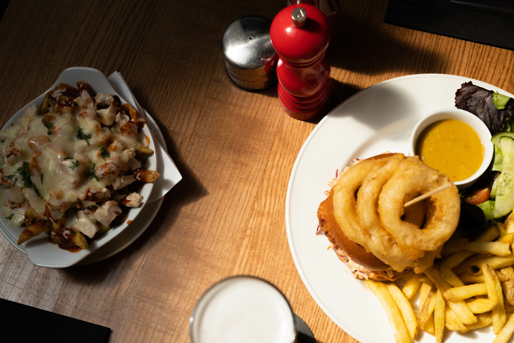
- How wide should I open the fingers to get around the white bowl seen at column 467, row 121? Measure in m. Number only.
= 0.071
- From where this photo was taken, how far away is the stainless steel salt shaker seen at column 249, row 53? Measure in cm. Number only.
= 48.6
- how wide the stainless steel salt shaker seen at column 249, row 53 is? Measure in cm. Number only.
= 5.0
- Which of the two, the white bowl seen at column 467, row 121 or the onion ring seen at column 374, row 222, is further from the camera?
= white bowl
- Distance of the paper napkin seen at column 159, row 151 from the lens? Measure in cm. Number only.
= 48.8
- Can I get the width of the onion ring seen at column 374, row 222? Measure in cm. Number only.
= 7.7
